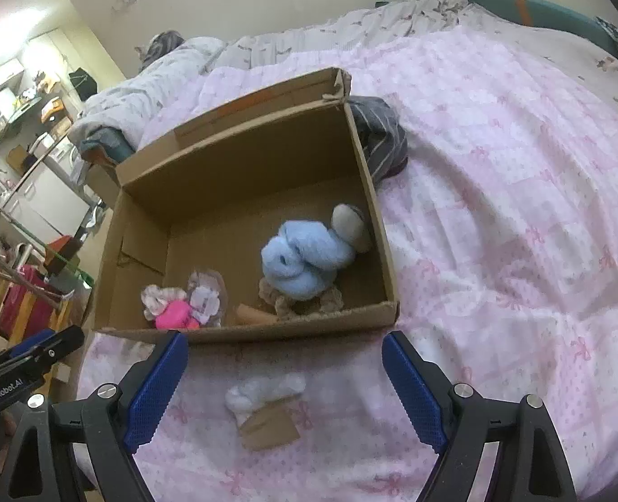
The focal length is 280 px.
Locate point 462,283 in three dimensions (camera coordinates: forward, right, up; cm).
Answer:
(22.5, 14.2, -2.9)

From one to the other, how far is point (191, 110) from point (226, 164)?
19.42 inches

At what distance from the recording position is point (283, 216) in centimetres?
31.1

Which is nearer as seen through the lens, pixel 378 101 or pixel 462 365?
pixel 462 365

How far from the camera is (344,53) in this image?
2.191 feet

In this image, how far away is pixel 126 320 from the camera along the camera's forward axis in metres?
0.254

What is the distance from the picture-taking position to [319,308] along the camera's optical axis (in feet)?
0.819

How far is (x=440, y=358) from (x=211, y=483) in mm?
218

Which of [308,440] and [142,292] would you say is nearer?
[308,440]

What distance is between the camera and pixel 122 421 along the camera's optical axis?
55mm

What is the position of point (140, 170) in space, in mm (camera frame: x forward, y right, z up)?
(320, -230, 114)

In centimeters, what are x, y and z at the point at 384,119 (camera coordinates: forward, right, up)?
(29.1, 9.0, 15.4)

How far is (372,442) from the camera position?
0.162m

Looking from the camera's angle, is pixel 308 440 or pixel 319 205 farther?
pixel 319 205

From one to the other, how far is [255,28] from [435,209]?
1580 mm

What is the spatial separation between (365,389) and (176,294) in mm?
218

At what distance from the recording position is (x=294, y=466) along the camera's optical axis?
0.168 metres

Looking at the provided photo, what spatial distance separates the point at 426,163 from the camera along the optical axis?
311 mm

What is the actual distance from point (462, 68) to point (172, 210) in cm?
61.9

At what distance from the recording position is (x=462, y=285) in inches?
8.83

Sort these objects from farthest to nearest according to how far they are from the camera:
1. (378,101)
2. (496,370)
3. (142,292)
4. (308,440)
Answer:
(378,101) → (142,292) → (308,440) → (496,370)

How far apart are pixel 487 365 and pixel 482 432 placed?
0.136 m

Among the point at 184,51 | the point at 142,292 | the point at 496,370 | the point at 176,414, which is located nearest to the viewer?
the point at 496,370
